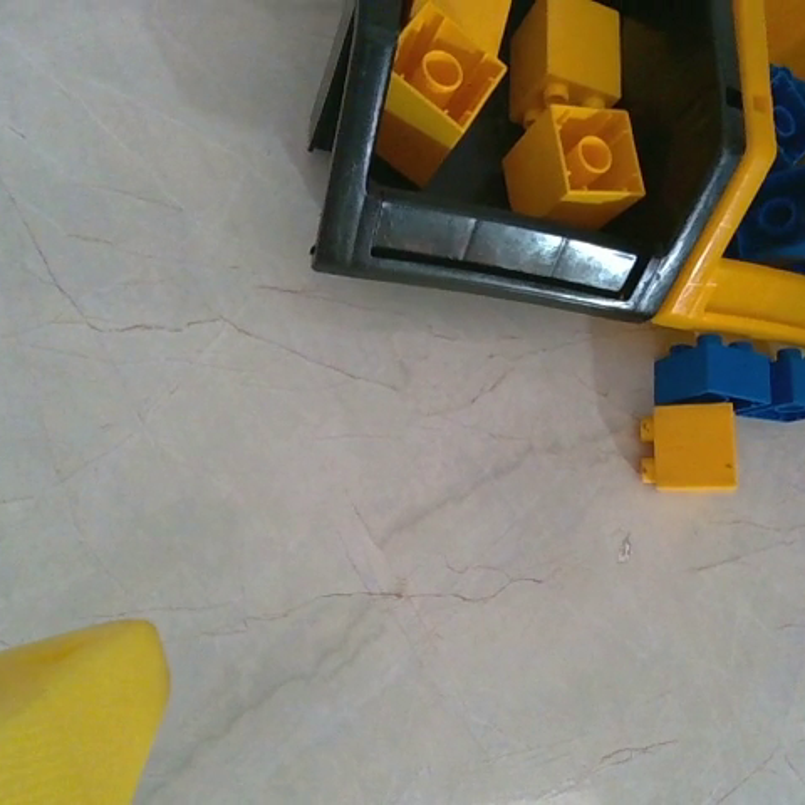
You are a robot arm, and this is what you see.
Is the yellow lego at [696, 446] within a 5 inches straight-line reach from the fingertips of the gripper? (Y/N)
N.
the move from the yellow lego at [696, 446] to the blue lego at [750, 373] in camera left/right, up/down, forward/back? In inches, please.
Right: 0.9 inches / up: 1.1 inches / forward: 0.3 inches.
